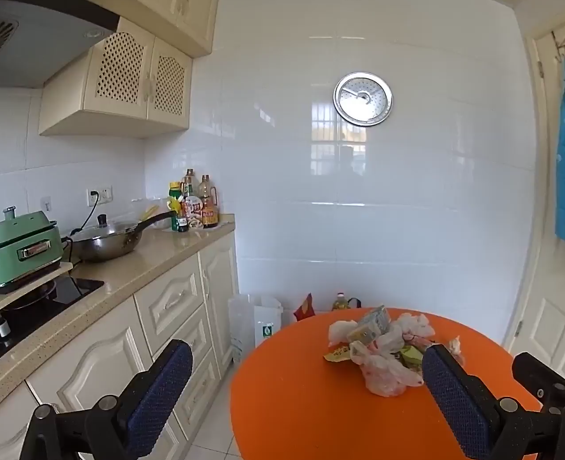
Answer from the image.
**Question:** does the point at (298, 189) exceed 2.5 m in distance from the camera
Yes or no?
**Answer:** no

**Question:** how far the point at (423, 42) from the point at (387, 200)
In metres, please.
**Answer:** 0.99 m

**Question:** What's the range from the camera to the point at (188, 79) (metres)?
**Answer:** 1.40 m

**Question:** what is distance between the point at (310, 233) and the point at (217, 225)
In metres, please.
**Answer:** 0.50 m

